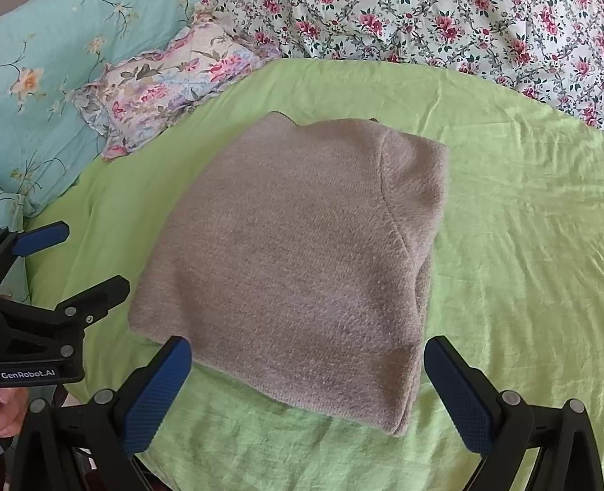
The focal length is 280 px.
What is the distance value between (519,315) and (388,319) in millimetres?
131

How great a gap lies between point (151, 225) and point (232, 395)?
0.239 meters

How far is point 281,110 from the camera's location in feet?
1.384

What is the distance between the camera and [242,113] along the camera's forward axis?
1.445ft

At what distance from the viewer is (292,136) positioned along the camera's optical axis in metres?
0.302

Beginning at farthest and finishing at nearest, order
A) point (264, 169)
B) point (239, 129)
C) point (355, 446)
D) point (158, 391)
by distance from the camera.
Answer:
point (239, 129) > point (264, 169) > point (355, 446) > point (158, 391)

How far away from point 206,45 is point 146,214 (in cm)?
43.3

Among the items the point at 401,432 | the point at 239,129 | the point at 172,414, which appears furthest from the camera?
the point at 239,129

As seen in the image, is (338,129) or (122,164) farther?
(122,164)

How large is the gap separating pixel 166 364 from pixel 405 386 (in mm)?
120

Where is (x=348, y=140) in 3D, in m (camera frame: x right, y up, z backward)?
(0.046, 0.105, -0.261)

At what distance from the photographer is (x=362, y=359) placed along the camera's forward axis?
0.487ft

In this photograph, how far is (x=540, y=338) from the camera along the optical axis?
152mm

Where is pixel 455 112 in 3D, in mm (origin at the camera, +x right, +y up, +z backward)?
(225, 199, -331)

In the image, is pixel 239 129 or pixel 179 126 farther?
pixel 179 126

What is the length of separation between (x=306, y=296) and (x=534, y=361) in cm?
18.6

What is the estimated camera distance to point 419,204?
0.650ft

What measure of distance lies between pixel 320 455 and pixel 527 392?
0.158 metres

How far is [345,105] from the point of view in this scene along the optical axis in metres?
0.389

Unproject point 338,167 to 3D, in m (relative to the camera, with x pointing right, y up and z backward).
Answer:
(0.032, 0.069, -0.239)

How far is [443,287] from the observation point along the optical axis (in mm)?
205

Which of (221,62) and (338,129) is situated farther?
(221,62)

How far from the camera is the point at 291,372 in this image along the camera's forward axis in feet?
0.477
